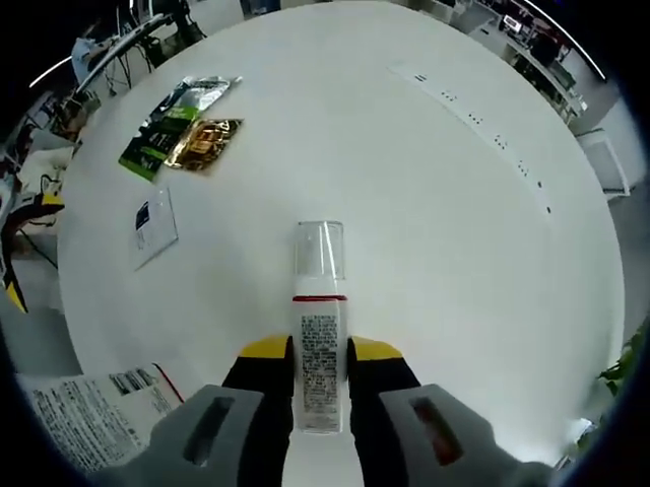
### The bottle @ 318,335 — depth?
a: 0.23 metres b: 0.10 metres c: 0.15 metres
b

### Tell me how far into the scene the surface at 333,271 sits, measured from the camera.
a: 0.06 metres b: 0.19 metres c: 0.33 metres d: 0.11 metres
d

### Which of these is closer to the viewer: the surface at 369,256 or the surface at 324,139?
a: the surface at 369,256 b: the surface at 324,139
a

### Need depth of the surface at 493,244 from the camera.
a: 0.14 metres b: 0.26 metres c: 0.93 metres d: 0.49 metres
a

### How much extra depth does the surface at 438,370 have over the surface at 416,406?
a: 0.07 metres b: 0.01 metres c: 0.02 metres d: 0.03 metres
a

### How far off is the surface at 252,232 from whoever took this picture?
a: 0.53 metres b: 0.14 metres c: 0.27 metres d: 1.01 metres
b

